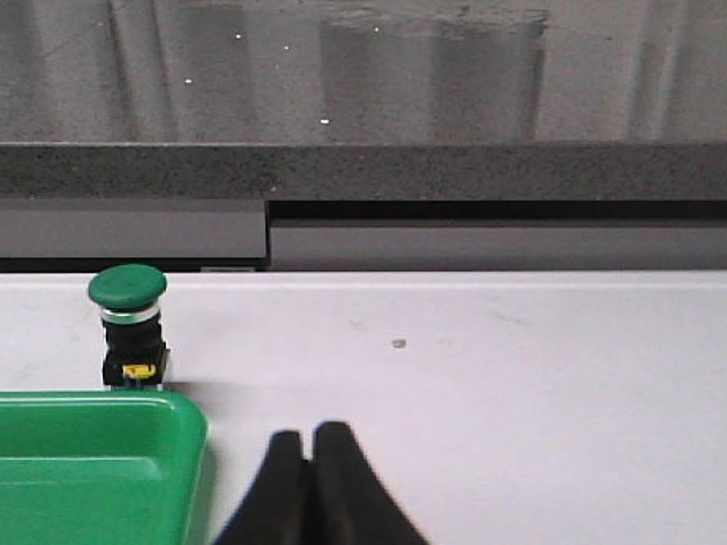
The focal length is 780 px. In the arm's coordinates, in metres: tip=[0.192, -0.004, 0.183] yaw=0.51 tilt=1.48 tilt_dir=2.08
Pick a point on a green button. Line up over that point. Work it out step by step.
Green button: at (127, 286)
Going straight down, the gripper lands: below the picture
Offset right in the picture ≈ -0.094 m
Offset up in the picture ≈ 0.250 m
Picture right, in the arm's axes = (cos(yaw), sin(yaw)) = (cos(0.51), sin(0.51)) = (0.873, 0.488)
Picture up, in the arm's axes = (-sin(yaw), cos(yaw)) = (-0.488, 0.873)
Move = offset right × picture right + offset up × picture up = -0.094 × (0.873, 0.488) + 0.250 × (-0.488, 0.873) = (-0.204, 0.172) m
Target = tip + move = (0.192, -0.004) + (-0.204, 0.172) = (-0.012, 0.168) m
Length of the move = √((-0.204)² + 0.172²) = 0.267 m
Lined up to begin with (within 0.02 m)? 0.267 ≥ 0.02, so no
